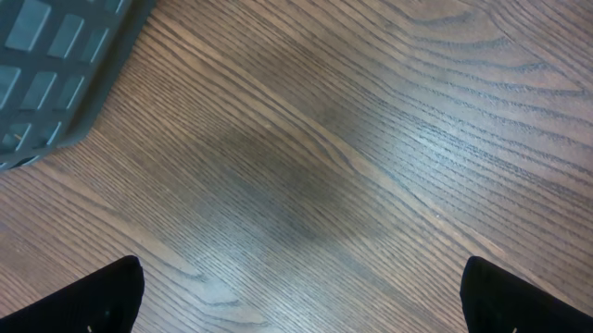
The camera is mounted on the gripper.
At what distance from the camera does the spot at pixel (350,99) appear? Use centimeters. around 22.6 centimeters
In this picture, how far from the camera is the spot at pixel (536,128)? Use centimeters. around 21.4 centimeters
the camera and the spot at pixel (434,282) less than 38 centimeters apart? yes
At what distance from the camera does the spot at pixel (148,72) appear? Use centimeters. around 24.0 centimeters
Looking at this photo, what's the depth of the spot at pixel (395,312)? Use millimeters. around 244 millimeters
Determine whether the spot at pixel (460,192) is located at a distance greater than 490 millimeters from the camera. no
